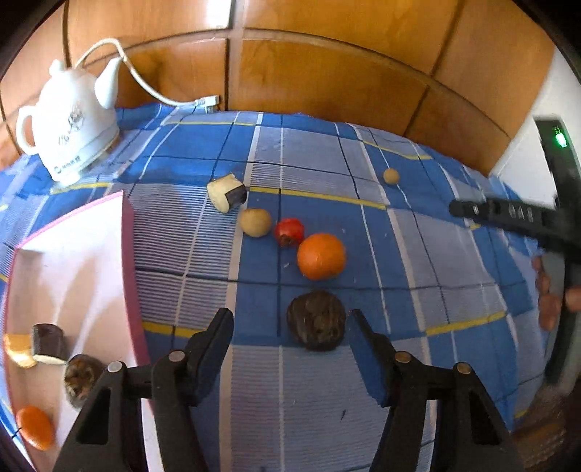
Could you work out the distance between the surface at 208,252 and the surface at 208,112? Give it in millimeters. ~298 mm.
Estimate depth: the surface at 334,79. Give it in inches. ~12.4 in.
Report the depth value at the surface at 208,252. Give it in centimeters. ~18.6 cm.
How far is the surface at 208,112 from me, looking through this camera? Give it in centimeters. ~32.6 cm.
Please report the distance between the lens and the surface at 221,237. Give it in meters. ~0.196 m.
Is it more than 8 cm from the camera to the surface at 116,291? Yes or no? Yes.
